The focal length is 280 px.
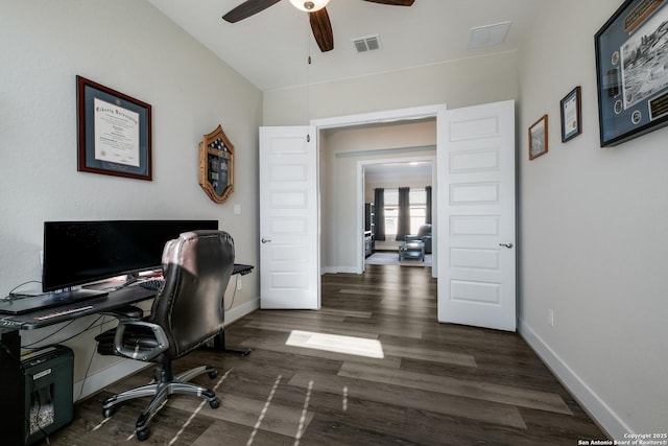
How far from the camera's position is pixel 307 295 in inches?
142

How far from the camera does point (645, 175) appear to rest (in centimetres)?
128

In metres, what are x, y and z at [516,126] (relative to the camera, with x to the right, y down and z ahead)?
(1.92, -1.01, 2.98)

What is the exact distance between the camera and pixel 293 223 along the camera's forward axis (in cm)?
360

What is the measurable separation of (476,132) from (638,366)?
2.29 m

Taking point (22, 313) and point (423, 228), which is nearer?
point (22, 313)

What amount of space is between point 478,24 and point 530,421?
3.11 meters

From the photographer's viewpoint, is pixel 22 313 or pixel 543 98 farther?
pixel 543 98

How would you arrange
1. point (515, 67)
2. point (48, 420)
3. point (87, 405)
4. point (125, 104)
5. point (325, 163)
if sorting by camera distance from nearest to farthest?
1. point (48, 420)
2. point (87, 405)
3. point (125, 104)
4. point (515, 67)
5. point (325, 163)

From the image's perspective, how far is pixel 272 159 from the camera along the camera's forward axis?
3607 mm

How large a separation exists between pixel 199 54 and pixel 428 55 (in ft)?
7.86

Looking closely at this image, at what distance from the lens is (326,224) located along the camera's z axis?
6113 mm

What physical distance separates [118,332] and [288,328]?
68.9 inches

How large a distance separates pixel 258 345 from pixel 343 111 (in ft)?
9.38

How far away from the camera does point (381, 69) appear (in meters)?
3.37

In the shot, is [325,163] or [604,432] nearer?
[604,432]

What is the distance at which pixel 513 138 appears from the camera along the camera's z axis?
2.81 m

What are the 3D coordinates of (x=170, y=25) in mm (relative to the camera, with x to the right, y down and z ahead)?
(-1455, -1758, 2521)

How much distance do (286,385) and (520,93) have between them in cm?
347

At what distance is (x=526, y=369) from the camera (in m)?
2.17

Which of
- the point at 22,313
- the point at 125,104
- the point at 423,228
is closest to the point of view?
the point at 22,313

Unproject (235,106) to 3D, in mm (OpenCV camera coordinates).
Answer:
(-1170, -1386, 3355)

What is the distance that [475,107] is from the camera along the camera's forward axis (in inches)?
116
